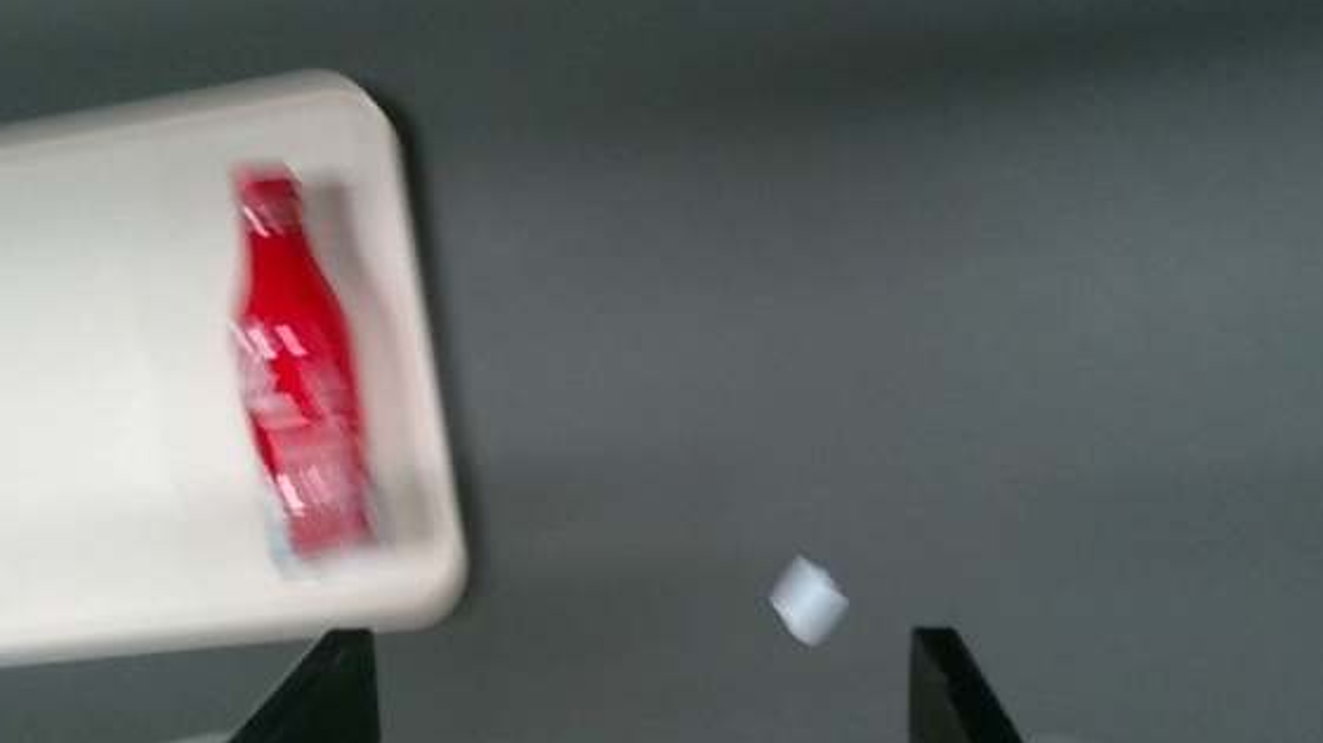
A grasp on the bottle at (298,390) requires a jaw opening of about 5.1 cm.
